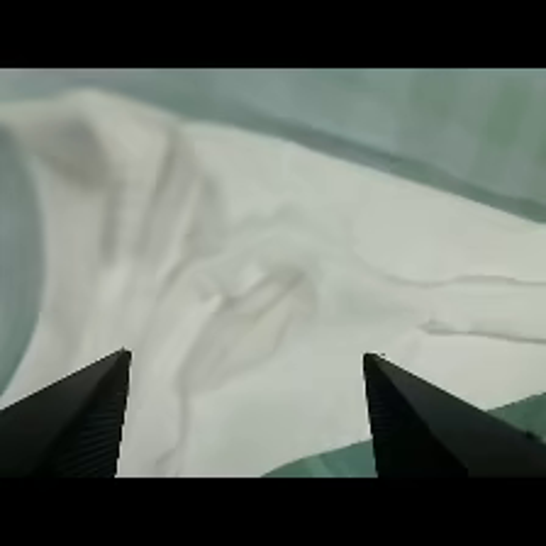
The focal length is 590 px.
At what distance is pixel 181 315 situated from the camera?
261 millimetres

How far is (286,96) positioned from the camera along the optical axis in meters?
0.25

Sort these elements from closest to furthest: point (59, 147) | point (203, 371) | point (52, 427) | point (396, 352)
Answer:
point (52, 427) < point (59, 147) < point (203, 371) < point (396, 352)

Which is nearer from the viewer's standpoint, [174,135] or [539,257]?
[174,135]

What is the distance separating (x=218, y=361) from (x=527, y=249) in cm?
29.1

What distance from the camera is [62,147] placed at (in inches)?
7.75

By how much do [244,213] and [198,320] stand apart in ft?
0.18

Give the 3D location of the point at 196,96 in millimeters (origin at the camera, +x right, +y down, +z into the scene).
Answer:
(-22, -70, 221)

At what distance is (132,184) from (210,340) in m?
0.09

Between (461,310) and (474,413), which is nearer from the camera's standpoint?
(474,413)

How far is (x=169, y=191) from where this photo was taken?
231mm

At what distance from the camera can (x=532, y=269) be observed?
18.68 inches

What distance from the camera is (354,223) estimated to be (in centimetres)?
31.1

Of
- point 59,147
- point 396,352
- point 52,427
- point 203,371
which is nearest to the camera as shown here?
point 52,427

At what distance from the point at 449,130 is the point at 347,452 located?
0.732 ft

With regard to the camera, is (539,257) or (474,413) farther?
(539,257)

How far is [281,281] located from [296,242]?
2.1cm

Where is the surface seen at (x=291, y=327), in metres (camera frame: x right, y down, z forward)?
(0.020, 0.024, 0.313)

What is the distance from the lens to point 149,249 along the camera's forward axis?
0.776 feet

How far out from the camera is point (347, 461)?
414mm

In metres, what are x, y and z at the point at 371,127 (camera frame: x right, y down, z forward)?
(0.058, -0.076, 0.290)

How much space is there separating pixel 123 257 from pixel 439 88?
19.5cm

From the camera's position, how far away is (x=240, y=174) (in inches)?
9.83
